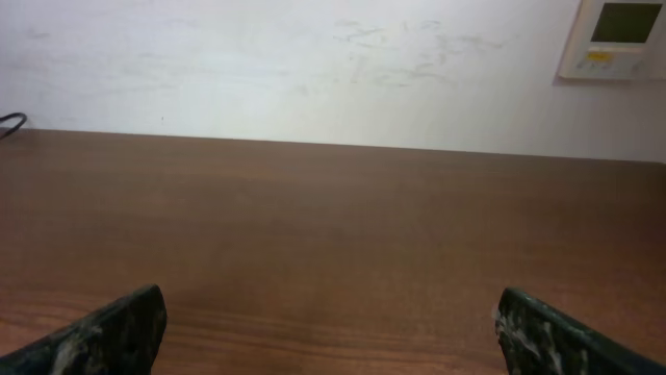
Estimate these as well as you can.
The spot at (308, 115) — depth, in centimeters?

About 60.9 centimeters.

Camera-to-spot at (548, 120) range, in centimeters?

About 58.0 centimeters.

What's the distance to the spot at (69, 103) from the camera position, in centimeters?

About 63.1 centimeters.

